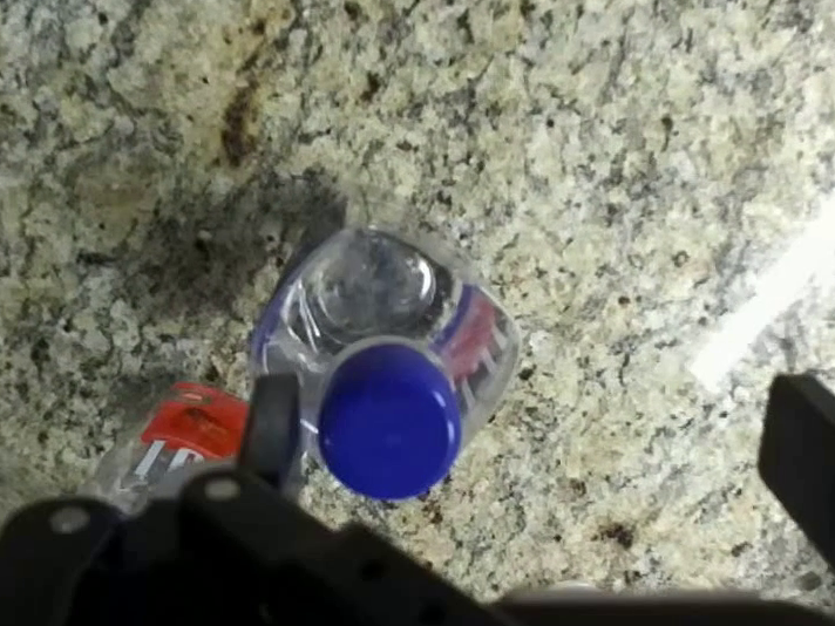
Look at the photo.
What's the grasp width for the cap at pixel column 389, row 408, in mm? Digits only.

29

Distance of the cap at pixel column 389, row 408 from the lens, in mm? Digits only.

175

